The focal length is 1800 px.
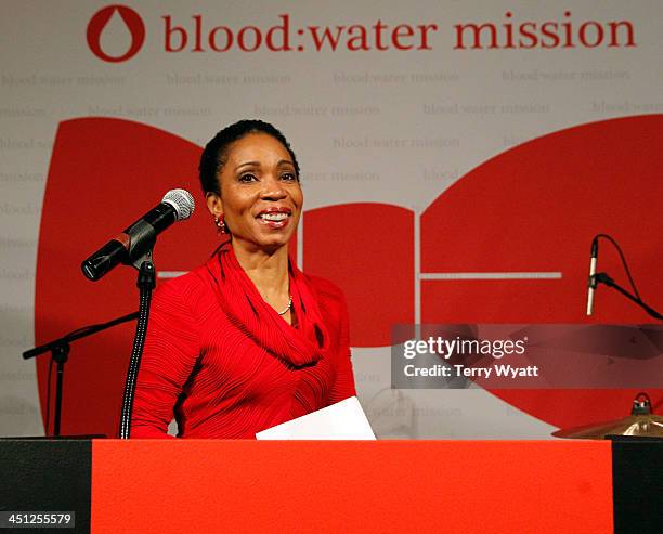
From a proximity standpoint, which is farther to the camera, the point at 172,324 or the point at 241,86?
the point at 241,86

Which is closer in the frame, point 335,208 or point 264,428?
point 264,428

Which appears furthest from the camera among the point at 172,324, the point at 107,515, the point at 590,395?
the point at 590,395

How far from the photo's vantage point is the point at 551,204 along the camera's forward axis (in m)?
7.03

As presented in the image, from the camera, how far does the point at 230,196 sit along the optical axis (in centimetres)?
476

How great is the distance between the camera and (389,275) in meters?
7.05

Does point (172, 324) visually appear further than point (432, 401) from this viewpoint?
No

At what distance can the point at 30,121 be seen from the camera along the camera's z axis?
7.32 meters

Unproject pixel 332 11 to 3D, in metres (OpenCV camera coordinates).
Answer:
(0.00, -1.03, 7.23)

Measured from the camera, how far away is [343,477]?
6.33ft

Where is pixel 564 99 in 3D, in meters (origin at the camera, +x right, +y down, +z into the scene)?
(0.92, -0.66, 7.09)

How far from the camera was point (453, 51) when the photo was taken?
23.5 feet

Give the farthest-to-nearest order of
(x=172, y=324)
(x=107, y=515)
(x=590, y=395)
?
(x=590, y=395), (x=172, y=324), (x=107, y=515)

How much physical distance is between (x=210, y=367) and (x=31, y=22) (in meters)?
3.72

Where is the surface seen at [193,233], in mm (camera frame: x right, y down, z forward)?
(-546, -133, 7105)

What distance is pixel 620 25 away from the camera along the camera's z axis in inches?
280

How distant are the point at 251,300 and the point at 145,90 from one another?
10.3 ft

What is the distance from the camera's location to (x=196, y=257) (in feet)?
23.3

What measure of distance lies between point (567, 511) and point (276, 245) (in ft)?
9.09

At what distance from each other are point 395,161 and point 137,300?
3.81ft

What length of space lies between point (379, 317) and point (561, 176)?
2.98 ft

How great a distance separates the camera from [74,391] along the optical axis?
7004 millimetres

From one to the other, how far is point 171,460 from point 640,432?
2936 mm
